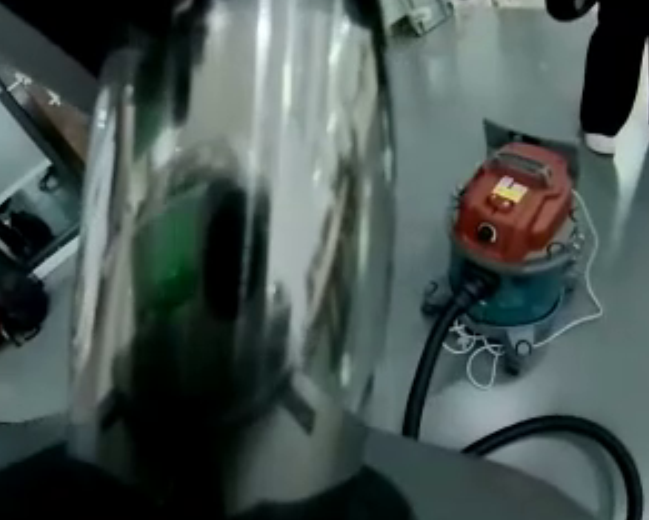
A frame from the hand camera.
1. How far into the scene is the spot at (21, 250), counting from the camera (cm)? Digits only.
195.1
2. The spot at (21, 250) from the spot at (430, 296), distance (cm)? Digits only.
282.7
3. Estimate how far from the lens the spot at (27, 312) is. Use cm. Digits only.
155.4
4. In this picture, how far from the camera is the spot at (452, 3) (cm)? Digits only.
298.4
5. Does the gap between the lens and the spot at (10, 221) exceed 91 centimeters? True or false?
true
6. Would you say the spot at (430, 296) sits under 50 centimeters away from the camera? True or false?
false
